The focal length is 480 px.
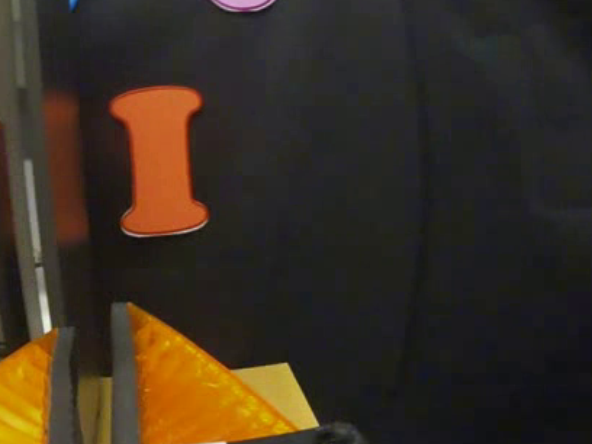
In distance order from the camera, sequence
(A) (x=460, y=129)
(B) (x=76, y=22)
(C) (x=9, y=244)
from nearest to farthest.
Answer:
(C) (x=9, y=244)
(B) (x=76, y=22)
(A) (x=460, y=129)

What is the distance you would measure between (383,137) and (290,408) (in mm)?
607

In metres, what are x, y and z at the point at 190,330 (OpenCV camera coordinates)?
(-0.203, 0.261, 0.951)

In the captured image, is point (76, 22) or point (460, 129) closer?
point (76, 22)

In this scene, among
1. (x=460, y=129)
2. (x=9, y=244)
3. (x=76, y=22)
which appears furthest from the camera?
(x=460, y=129)

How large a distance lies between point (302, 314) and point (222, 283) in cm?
19.4

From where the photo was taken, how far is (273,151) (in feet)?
2.92

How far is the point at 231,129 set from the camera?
2.807ft

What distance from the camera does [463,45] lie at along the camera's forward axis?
2.726 feet

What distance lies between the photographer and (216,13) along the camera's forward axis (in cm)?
79.3

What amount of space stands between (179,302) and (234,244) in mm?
175

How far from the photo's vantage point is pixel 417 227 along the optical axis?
98.7 cm

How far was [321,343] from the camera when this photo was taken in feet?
3.34

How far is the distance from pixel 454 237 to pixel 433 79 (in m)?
0.35

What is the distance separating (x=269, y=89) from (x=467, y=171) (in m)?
0.44

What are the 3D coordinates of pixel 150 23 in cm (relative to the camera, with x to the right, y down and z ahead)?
(-25.2, -41.7, 75.9)

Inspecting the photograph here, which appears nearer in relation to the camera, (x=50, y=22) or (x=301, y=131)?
(x=50, y=22)

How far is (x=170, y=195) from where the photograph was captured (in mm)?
854

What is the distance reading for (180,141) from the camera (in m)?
0.83

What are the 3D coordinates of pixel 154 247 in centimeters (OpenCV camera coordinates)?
(-27.0, 5.8, 87.4)

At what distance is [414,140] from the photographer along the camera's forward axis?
37.18 inches

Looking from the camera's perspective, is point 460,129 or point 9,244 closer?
point 9,244

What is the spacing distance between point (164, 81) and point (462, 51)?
598mm
